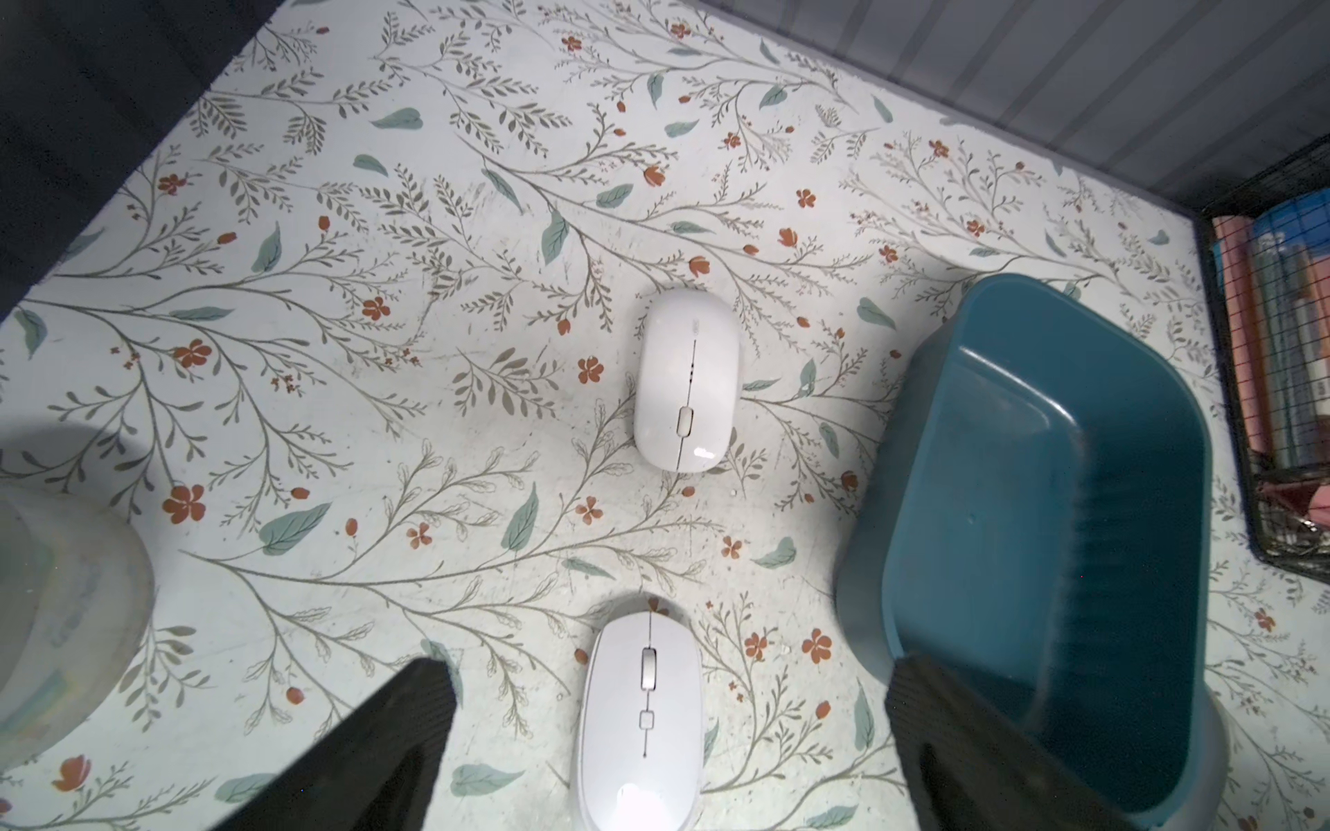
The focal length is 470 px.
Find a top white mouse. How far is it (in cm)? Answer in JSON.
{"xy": [690, 341], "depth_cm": 26.6}
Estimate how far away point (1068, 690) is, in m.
0.264
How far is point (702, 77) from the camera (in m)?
0.371
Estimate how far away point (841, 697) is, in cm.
25.4
